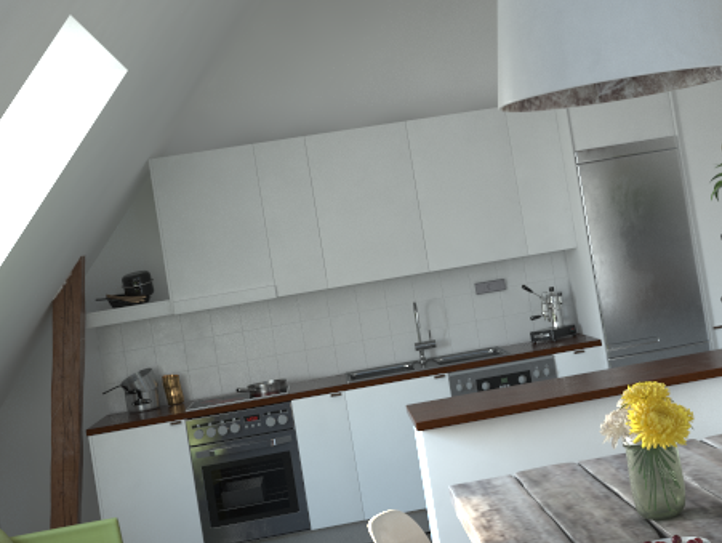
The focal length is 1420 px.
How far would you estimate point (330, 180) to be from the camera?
27.5ft

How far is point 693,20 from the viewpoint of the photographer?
350cm

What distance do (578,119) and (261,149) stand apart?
186cm

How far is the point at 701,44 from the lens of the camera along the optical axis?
138 inches

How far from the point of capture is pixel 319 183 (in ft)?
27.5

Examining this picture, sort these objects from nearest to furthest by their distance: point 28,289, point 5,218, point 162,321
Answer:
1. point 5,218
2. point 28,289
3. point 162,321

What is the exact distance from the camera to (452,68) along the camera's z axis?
8.87 m

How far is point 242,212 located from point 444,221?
118 centimetres

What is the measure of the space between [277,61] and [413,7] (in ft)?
3.00

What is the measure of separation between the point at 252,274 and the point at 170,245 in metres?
0.49

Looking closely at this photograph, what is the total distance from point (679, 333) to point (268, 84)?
9.66ft

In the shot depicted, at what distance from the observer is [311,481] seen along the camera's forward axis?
8.12 meters

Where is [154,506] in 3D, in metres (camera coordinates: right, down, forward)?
(-1.12, 1.29, 8.10)

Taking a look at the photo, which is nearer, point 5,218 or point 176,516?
point 5,218

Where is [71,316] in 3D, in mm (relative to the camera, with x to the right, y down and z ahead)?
(-1603, 243, 8208)

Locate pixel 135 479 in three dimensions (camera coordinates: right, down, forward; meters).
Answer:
(-1.23, 1.14, 8.10)

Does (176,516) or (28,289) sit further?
(176,516)

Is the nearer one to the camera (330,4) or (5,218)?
(5,218)

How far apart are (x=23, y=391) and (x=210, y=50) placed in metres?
2.38

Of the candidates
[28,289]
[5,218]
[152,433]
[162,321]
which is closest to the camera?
[5,218]

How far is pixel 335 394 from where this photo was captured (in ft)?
26.6

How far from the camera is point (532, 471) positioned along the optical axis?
16.2 feet

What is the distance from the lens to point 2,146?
6.35 m
